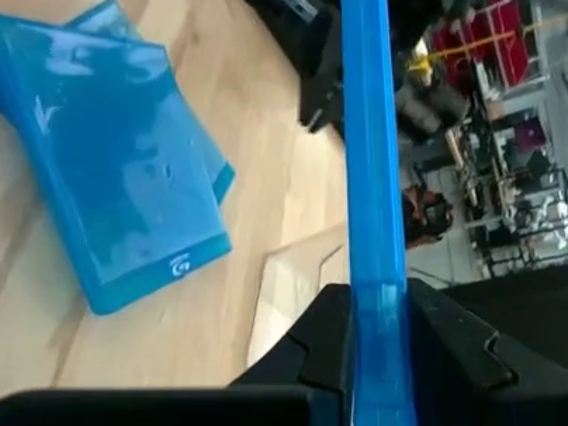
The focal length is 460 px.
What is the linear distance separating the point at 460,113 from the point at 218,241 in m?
0.209

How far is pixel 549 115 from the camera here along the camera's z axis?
15.757 ft

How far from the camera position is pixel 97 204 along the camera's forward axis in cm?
27.2

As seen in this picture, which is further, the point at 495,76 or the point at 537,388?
the point at 495,76

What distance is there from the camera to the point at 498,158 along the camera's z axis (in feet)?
15.968

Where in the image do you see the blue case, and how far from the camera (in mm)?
[364,266], 93 mm

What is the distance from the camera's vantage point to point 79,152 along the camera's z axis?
10.68 inches

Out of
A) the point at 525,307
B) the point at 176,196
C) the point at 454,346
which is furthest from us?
the point at 525,307

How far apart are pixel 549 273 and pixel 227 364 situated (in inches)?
128.76

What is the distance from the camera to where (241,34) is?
1.758 ft

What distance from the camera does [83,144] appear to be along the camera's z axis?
0.276m

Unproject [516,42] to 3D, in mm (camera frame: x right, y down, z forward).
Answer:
(2649, -1941, 4938)

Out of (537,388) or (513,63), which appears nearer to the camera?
(537,388)

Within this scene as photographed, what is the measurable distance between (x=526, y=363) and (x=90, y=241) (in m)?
0.246

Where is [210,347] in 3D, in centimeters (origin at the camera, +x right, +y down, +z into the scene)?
(-5.7, 10.7, 36.6)

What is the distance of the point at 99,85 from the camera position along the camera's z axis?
11.81 inches

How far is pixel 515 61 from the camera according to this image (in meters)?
4.967

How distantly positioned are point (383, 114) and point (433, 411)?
0.064 m
